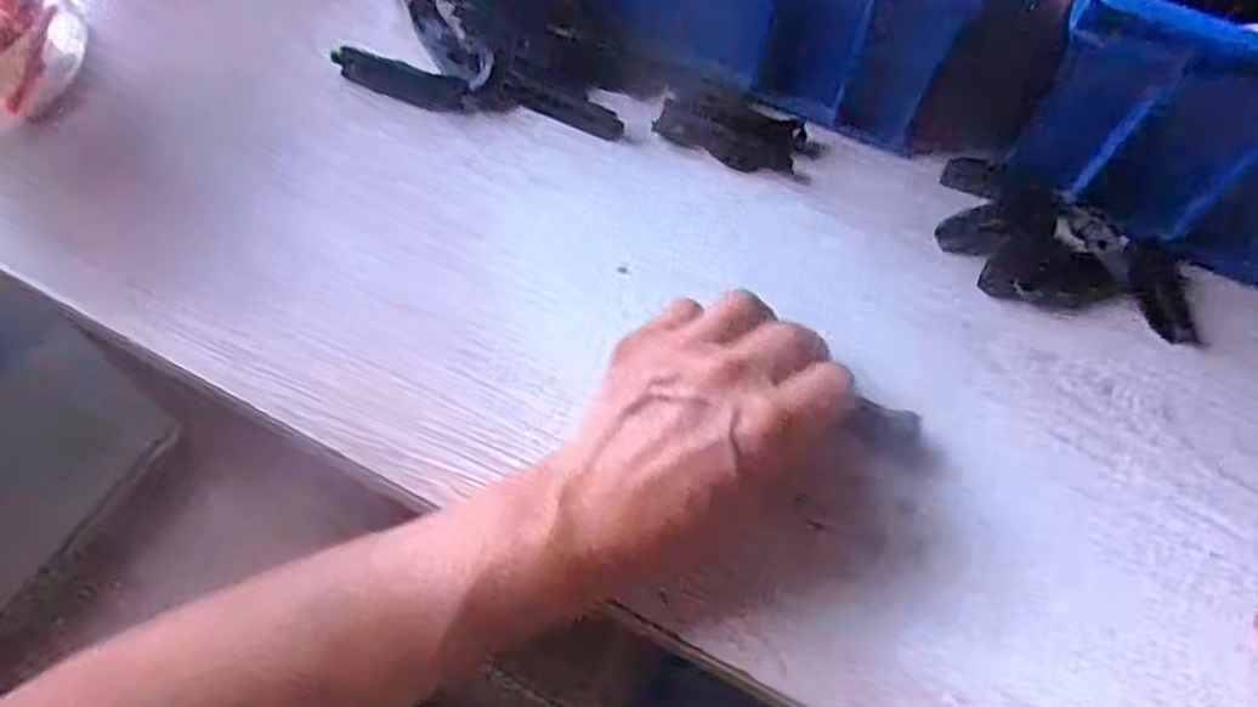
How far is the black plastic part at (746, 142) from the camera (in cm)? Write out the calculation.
Opposite edges: (664, 100), (817, 156)
True size ≈ 8.7 cm
Size in pixels = √((817 - 664)² + (156 - 100)²) = 163 px
Focal length ≈ 860 px
Distance = focal length · true size / size in pixels = 860 · 8.7 / 163 = 45.9 cm
